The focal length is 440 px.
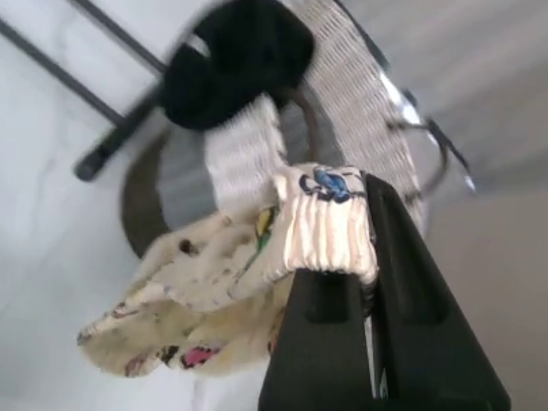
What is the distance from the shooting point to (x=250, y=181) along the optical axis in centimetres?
56.4

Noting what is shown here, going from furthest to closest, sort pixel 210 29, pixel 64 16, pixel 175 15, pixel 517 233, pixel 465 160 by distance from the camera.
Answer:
pixel 465 160, pixel 517 233, pixel 175 15, pixel 64 16, pixel 210 29

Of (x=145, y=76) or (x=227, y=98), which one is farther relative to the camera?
(x=145, y=76)

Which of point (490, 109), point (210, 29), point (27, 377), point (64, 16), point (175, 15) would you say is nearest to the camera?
point (210, 29)

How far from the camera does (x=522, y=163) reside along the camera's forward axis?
1641 millimetres

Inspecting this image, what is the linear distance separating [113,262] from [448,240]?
1.05 meters

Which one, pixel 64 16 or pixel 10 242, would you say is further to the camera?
pixel 64 16

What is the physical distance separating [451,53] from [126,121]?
1.07 meters

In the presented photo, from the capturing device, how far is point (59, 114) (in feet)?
2.77

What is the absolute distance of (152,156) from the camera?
31.88 inches

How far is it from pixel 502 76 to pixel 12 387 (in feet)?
5.06

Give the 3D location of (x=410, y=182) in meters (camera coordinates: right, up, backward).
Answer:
(0.229, 0.039, -0.718)

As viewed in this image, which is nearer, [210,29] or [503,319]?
[210,29]

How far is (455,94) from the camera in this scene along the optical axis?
1514 millimetres

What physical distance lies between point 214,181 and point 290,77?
18.2cm

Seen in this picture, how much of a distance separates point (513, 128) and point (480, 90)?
23.2 centimetres

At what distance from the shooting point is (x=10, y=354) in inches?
28.73

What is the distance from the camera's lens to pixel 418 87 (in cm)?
155.1

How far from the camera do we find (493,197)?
140.7cm

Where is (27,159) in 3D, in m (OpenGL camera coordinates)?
(-0.425, 0.080, -0.800)

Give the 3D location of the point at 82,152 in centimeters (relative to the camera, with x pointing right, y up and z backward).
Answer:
(-35.7, 10.0, -85.7)

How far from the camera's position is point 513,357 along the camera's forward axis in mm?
1068

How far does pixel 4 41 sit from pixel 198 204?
0.49 m
